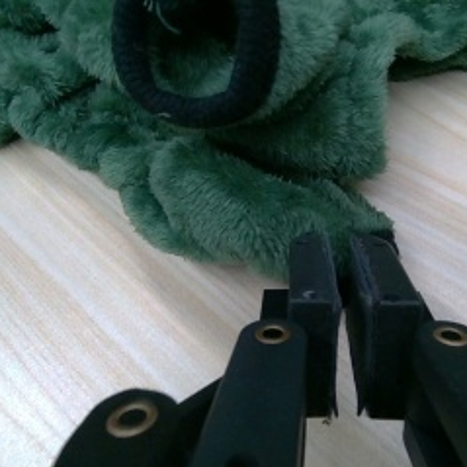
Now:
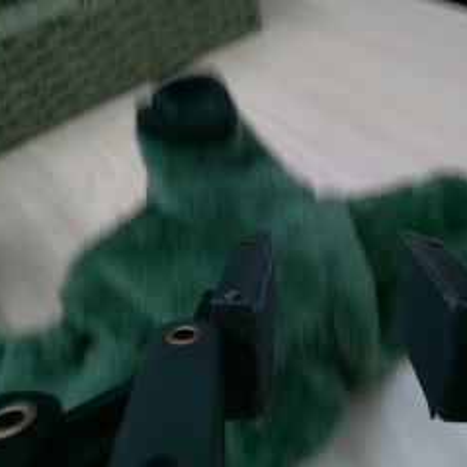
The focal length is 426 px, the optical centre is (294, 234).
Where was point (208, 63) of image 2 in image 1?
out of view
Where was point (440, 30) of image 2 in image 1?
out of view
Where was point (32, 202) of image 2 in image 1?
out of view
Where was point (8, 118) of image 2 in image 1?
out of view
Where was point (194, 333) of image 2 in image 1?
on the gripper
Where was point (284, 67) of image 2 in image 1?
out of view
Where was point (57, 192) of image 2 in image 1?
out of view
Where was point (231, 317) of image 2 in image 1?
on the gripper
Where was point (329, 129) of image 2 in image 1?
out of view
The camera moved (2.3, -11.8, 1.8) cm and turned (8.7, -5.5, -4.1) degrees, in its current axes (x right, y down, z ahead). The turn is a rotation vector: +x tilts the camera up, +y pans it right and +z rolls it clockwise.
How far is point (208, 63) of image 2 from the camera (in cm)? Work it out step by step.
In image 1: out of view, so can't triangulate
Depth by eye ≈ 37.5 cm
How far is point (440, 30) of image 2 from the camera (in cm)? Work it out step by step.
In image 1: out of view, so can't triangulate
Depth by eye ≈ 37.6 cm
